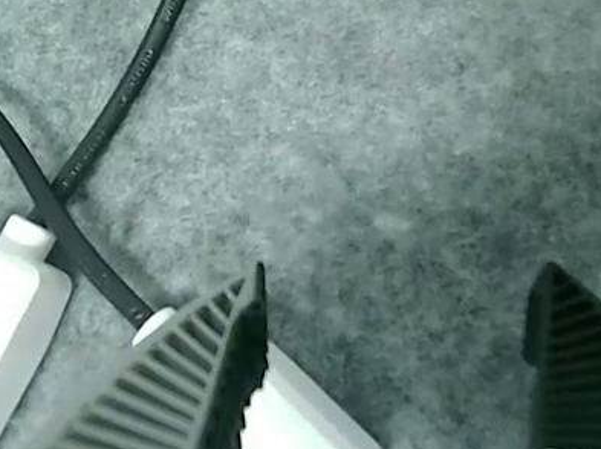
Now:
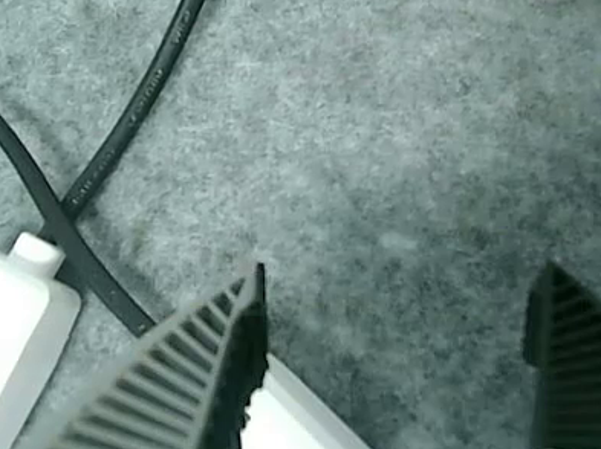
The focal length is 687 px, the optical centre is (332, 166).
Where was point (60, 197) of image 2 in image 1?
[50, 180]
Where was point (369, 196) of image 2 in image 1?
[363, 177]
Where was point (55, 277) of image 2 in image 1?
[46, 260]
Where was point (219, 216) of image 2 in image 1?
[211, 197]
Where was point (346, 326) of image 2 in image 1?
[340, 307]
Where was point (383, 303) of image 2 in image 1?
[377, 284]
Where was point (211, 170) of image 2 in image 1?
[203, 151]
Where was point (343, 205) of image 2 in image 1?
[337, 186]
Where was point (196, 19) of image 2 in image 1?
out of view
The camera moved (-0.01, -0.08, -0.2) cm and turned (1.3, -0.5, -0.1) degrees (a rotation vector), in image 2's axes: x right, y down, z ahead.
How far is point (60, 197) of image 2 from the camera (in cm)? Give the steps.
Same point in image 1: (50, 180)
Lens distortion: small
Without the rotation = (50, 180) rotated by (-1.3, 0.5, 0.1) degrees = (57, 195)
Parallax in x = 57 - 60 = -3 px, too small to triangulate
Depth ≈ 17.5 cm
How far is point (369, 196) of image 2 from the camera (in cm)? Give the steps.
Same point in image 1: (363, 177)
Lens distortion: small
Without the rotation = (363, 177) rotated by (-1.3, 0.5, 0.1) degrees = (369, 193)
Parallax in y = 193 - 196 = -3 px, too small to triangulate
Depth ≈ 16.0 cm
